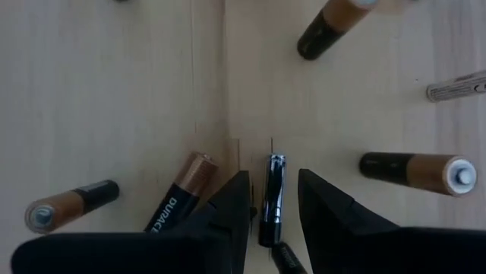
I need to know whether the copper-and-black battery at pixel <55, 210> is less than 3.9 centimeters from the hand's fingertips. (yes/no) No
If the gripper were to line up with the silvery battery at pixel <466, 86>, would it shift left or right? Reply in plain English. From what I can see, right.
Determine the vertical component, in the gripper camera image, of the silvery battery at pixel <466, 86>'s offset from the gripper's pointing line. Use centimetres. Reply in plain English. Target offset 3.9 centimeters up.
From where this photo was taken, how far away is the silvery battery at pixel <466, 86>, in centimetres? Reply in plain English. Approximately 11.3 centimeters.
